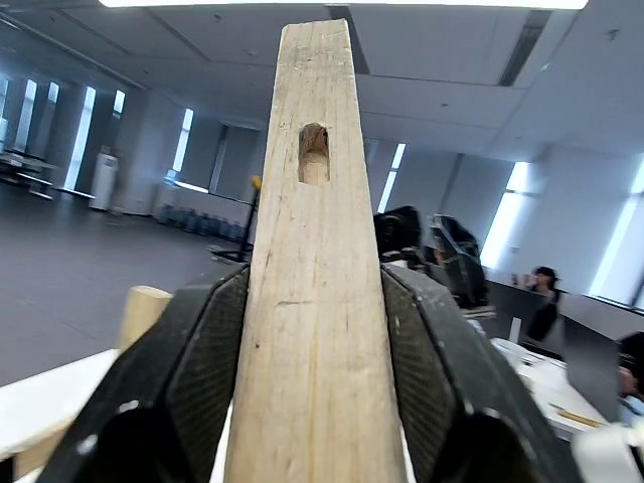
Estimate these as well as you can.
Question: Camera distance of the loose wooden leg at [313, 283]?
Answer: 8.7cm, roughly.

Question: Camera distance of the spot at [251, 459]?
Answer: 6.4cm, roughly.

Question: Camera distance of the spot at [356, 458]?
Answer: 6.5cm, roughly.

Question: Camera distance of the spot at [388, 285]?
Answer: 8.7cm, roughly.

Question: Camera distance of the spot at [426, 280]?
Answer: 7.8cm, roughly.

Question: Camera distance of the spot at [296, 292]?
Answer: 8.5cm, roughly.

